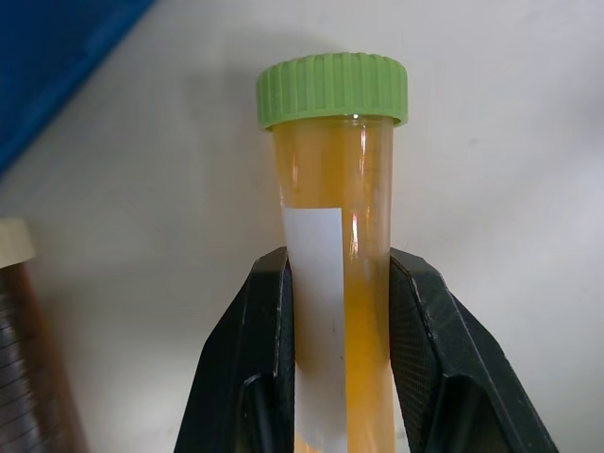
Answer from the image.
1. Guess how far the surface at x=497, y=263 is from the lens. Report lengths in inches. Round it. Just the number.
4
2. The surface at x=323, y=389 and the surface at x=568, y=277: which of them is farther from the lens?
surface at x=568, y=277
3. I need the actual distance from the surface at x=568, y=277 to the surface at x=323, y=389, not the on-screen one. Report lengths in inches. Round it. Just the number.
3
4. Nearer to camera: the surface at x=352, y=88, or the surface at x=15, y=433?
surface at x=352, y=88
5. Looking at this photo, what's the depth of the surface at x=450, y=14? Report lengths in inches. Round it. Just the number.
4
